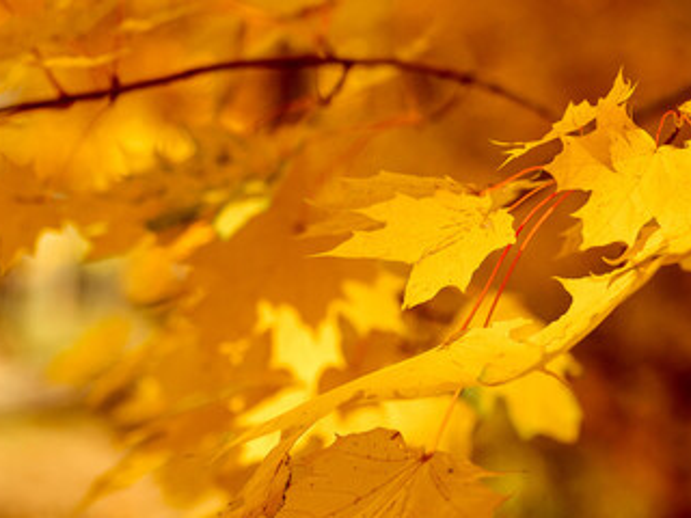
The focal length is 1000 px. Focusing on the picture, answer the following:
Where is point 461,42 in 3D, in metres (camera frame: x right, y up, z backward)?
(0.19, 0.36, -1.64)

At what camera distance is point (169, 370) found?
1134 millimetres

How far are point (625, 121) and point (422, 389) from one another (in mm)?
229

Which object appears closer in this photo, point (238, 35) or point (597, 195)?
point (597, 195)

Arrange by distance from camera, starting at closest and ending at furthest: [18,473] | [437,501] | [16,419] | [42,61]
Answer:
[437,501] → [42,61] → [18,473] → [16,419]

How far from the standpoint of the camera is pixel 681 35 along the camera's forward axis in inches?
101

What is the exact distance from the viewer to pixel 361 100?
1.13 metres

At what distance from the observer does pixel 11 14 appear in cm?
93

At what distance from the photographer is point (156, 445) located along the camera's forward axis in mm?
1083

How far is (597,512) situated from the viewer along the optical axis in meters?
3.71

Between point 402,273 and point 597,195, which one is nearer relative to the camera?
point 597,195

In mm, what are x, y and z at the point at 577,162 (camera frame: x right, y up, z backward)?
(148, 61, -627)

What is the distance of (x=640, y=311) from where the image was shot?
13.2 feet

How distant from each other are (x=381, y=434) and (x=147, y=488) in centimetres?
540

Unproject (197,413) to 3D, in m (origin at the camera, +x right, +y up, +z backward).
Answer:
(-0.15, -0.16, -1.05)

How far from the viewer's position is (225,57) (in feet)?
4.22

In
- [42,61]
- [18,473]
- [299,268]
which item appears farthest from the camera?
[18,473]

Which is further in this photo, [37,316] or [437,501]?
[37,316]

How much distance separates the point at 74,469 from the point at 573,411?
18.5 ft

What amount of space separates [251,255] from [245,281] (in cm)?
3

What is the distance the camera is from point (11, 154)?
120cm

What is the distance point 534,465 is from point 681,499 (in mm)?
566

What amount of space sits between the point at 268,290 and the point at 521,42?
168 centimetres
